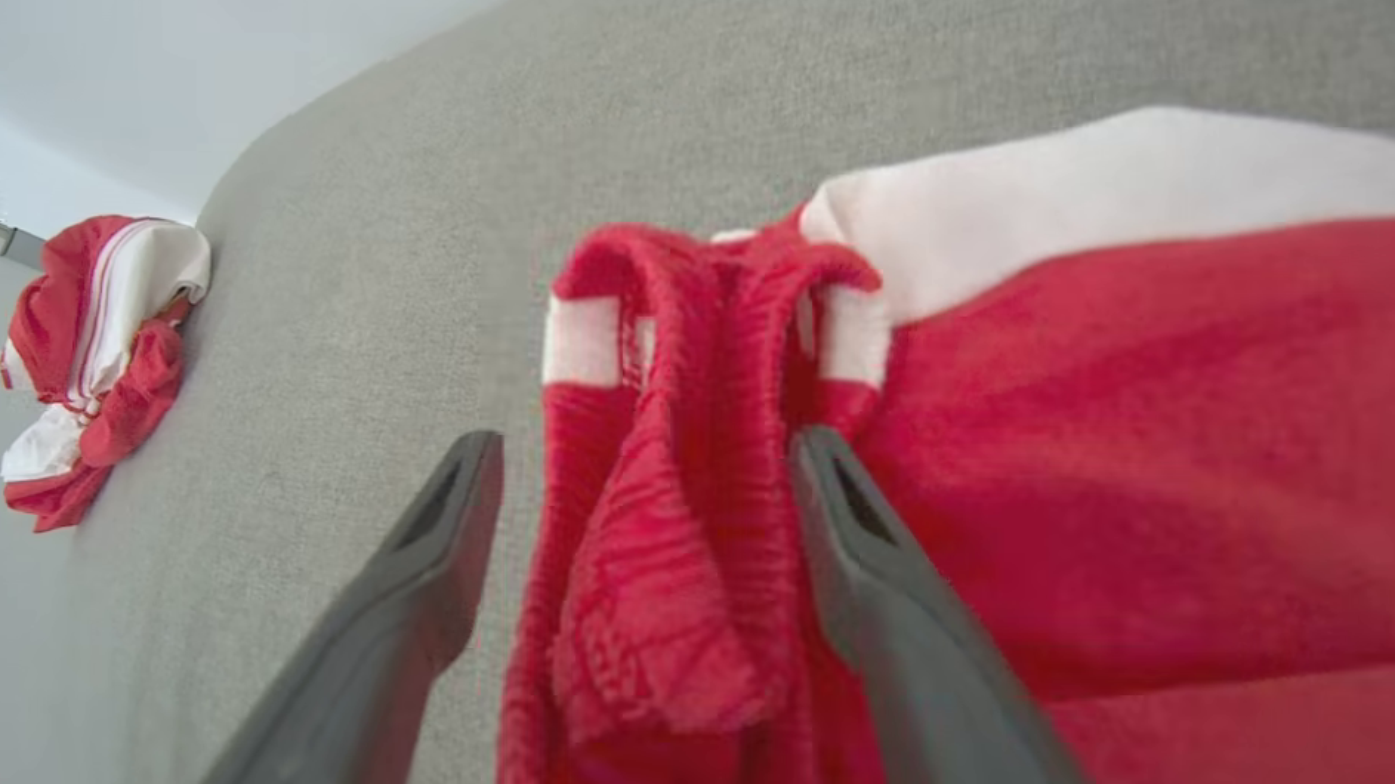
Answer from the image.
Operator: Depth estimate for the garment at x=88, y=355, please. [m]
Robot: About 0.414 m from the camera.
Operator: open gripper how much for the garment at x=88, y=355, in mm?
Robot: It measures about 97 mm.
